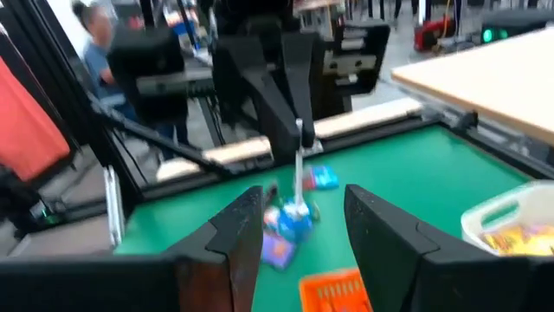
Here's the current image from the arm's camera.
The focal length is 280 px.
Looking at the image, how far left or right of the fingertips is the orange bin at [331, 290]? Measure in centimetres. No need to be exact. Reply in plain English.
That's 5 centimeters right.
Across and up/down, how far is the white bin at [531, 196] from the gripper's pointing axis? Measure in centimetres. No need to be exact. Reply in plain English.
The gripper should go 28 centimeters right and 10 centimeters down.
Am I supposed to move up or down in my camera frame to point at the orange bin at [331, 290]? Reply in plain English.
Down, toward the orange bin at [331, 290].
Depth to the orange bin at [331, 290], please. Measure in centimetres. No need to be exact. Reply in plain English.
About 31 centimeters from the camera.
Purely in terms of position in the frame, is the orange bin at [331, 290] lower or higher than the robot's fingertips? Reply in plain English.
The orange bin at [331, 290] is lower in the frame.
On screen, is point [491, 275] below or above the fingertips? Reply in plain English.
Point [491, 275] appears below the fingertips in the frame.
